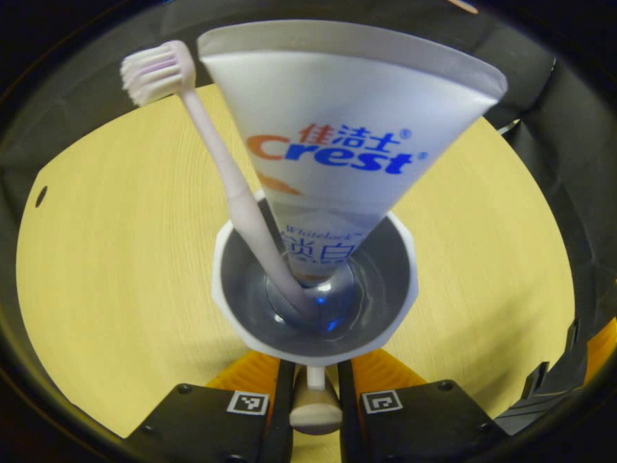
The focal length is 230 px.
Query: From where this photo was taken, how far away is point column 187, row 233, in centimeters? Just the number.
Result: 20.8
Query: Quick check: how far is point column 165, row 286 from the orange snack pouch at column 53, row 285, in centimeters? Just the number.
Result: no orange snack pouch visible
Query: Where in the image do you see the toothpaste, and how far from the camera (in centimeters)?
Result: column 337, row 145, 3.8 centimeters
